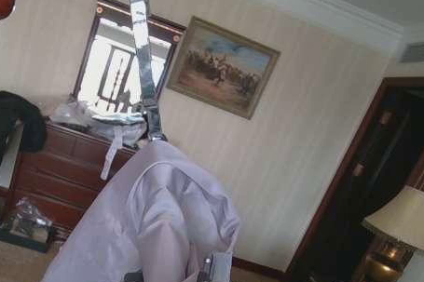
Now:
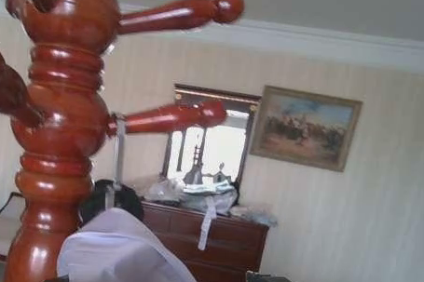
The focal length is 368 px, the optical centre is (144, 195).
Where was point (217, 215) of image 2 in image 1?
[123, 146]
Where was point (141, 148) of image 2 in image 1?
[53, 62]
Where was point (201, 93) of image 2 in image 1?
[124, 11]
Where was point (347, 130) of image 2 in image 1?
[261, 79]
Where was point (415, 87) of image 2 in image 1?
[327, 46]
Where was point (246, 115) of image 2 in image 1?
[168, 45]
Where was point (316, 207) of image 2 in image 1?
[220, 150]
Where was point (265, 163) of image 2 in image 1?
[180, 99]
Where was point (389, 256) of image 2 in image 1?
[274, 202]
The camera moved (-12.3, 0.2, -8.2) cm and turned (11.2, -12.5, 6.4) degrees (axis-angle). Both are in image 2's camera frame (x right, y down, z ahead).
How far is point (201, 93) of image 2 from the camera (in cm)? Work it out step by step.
Match in image 1: (124, 11)
Lens distortion: small
Corrected for the turn = (124, 11) rotated by (-11.2, 12.5, -6.4) degrees = (188, 92)
Parallax in x = 188 − 201 = -13 px
Pixels from centre = 188 − 144 = 44 px
Depth = (focal length × move right − pixels from centre × move ahead) ÷ parallax = (368 × (-12.3) − 44 × (-8.2)) ÷ (-13) = (-4526.4 − (-360.8)) ÷ (-13) = -4165.6 ÷ (-13) = 320.4 cm
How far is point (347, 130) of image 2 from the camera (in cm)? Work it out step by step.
Match in image 1: (261, 79)
Lens distortion: small
Corrected for the turn = (261, 79) rotated by (-11.2, 12.5, -6.4) degrees = (339, 130)
Parallax in x = 339 − 347 = -8 px, too small to triangulate
Estimated depth ≈ 315.7 cm
